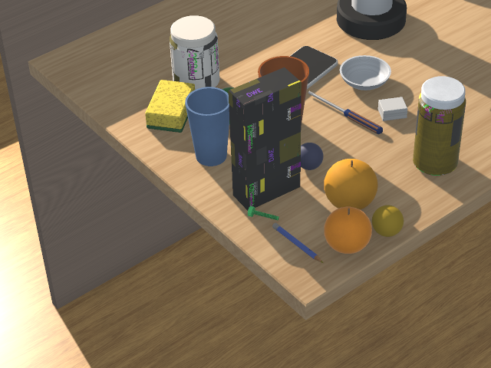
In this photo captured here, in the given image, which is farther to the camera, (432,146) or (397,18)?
(397,18)

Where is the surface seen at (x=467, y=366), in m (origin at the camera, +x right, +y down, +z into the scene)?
(0.428, 0.351, 2.215)

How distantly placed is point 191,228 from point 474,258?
0.608m

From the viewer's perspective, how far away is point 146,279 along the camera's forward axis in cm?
240.5

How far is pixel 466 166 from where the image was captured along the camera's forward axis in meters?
1.657

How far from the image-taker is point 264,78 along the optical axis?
1513 millimetres

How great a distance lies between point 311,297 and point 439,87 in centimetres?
34.5

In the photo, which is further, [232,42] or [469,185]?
[232,42]

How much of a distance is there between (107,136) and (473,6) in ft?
2.218

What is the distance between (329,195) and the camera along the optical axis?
1.570m

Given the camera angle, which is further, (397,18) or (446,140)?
(397,18)

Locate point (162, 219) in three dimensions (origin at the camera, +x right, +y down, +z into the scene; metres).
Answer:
(-0.175, 0.075, 2.413)

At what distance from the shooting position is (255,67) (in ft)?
6.055

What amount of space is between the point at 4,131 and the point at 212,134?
4.175ft

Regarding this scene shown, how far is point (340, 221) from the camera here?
1501mm

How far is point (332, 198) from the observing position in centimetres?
156.7

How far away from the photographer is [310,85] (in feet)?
5.909
